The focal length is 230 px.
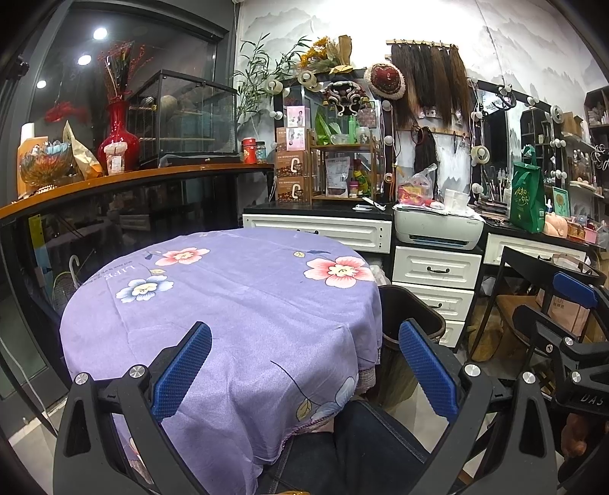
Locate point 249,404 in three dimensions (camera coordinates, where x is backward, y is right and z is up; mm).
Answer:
(-210, -60, -161)

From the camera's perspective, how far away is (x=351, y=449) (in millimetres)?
275

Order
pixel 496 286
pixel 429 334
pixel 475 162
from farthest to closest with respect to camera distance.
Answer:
1. pixel 475 162
2. pixel 496 286
3. pixel 429 334

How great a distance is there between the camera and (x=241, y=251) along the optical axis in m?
0.639

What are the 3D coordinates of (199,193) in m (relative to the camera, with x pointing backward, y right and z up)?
(-1.739, -0.868, 0.510)

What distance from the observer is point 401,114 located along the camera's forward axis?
3.527 feet

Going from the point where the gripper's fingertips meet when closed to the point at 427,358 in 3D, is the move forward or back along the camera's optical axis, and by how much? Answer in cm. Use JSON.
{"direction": "back", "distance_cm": 5.1}

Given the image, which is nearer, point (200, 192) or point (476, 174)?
point (476, 174)

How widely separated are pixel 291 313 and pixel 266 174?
1.341 meters

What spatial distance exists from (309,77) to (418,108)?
67.7 cm

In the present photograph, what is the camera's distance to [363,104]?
1.107 m

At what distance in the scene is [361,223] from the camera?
1019mm

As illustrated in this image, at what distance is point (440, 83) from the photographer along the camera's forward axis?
0.890 m

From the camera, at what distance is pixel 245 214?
126.3cm

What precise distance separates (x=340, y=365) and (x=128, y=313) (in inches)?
14.59

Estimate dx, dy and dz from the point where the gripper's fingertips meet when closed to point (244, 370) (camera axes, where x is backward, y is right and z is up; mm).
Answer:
(-103, -68, -94)

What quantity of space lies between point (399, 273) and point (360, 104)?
0.963 m

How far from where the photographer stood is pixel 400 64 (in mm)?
942

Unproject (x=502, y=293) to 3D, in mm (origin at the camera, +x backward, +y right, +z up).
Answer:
(-859, 1000, -193)

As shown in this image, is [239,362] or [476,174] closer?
[239,362]

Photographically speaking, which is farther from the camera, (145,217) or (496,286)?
(145,217)

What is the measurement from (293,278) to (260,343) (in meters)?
0.203

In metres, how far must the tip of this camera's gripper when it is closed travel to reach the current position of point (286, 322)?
0.210

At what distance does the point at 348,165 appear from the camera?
1164 millimetres

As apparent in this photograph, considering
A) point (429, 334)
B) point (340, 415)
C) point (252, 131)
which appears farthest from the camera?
point (252, 131)

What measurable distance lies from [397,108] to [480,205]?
27.93 inches

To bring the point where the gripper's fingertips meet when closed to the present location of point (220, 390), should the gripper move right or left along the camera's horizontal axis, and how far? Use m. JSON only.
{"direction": "left", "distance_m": 0.089}
